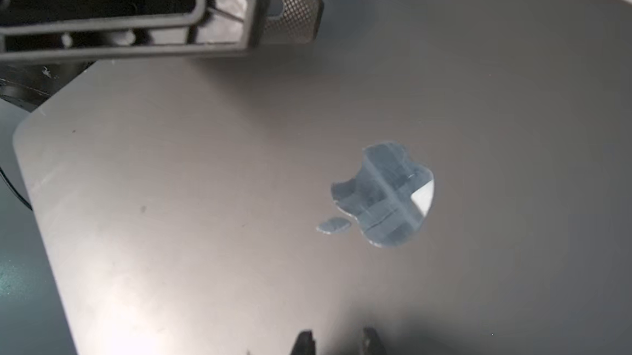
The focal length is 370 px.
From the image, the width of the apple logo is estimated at 1.0 in.
